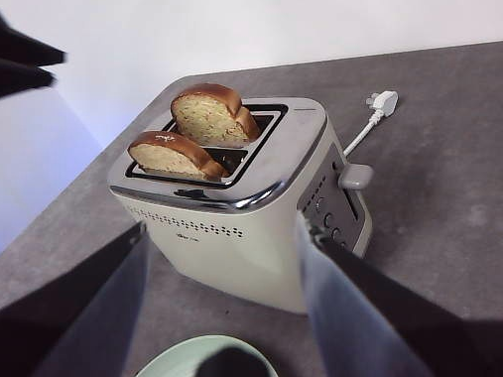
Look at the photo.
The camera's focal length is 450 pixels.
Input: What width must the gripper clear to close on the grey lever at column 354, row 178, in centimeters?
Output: 2.6 centimeters
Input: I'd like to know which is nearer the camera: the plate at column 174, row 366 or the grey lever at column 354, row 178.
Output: The grey lever is the nearer one.
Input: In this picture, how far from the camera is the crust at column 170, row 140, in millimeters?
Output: Close to 423 millimeters.
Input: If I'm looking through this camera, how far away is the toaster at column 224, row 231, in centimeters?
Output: Its depth is about 40.5 centimeters.
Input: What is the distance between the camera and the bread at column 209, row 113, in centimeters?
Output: Around 47.5 centimeters.
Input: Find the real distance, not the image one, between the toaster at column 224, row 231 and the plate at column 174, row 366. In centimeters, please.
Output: 19.6 centimeters
